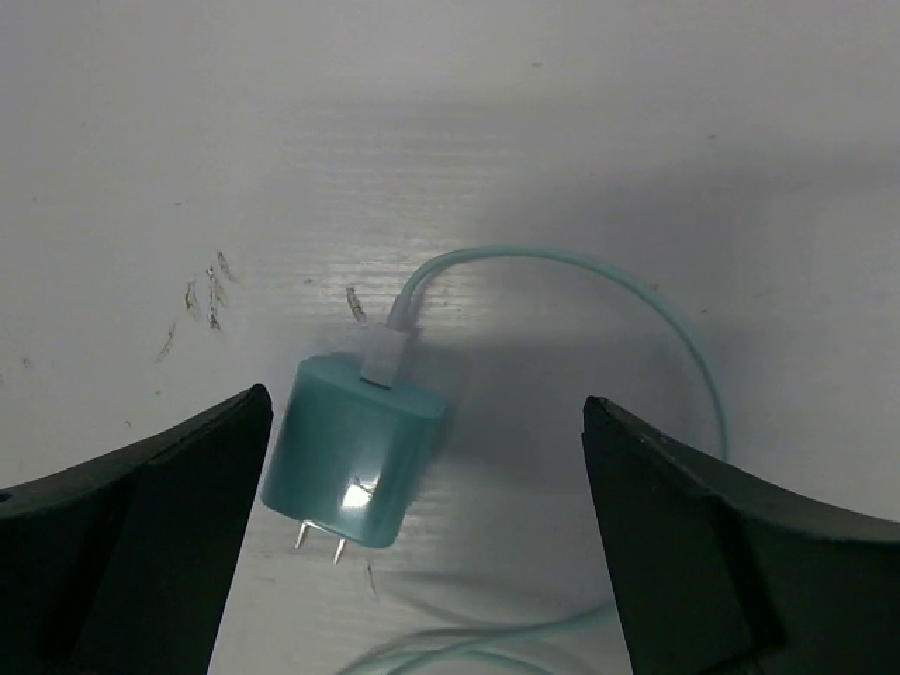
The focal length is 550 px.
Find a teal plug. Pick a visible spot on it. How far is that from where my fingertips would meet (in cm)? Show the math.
Where the fingertips would meet: pixel (425, 406), depth ≈ 14.9 cm
Teal plug: pixel (355, 449), depth ≈ 15.0 cm
Ahead = object depth - fingertip depth = 15.0 - 14.9 = 0.1 cm
Right of the fingertips ≈ -1.9 cm
Down from the fingertips ≈ 1.2 cm
Total distance = √(ahead² + right² + down²) = √(0.1² + (-1.9)² + 1.2²) = 2.2 cm
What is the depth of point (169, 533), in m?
0.097
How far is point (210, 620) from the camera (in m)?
0.114
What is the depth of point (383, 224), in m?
0.170
